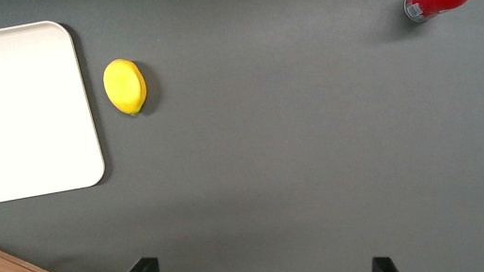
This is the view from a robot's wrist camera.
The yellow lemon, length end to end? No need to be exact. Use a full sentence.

The overall length of the yellow lemon works out to 0.08 meters.

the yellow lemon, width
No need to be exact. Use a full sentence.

Width-wise, the yellow lemon comes in at 0.06 meters.

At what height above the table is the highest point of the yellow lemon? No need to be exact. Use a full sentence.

Measured up from the table, the highest point of the yellow lemon is at 0.04 meters.

